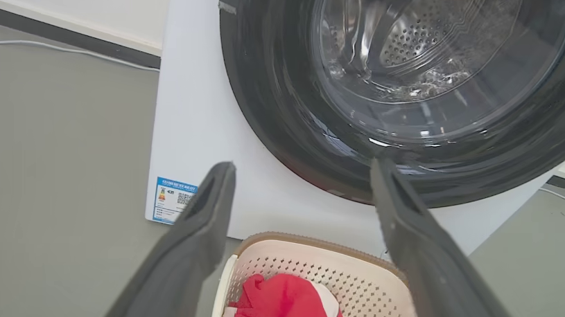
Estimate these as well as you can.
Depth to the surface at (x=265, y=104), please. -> 40.7 cm
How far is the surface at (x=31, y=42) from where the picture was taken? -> 93.8 cm
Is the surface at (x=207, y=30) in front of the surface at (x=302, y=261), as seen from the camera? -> yes
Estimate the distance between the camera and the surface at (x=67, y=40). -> 101.6 cm
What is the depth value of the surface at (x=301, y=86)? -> 40.7 cm
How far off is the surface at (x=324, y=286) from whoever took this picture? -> 55.8 cm
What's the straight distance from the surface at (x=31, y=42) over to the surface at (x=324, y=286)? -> 100.9 cm
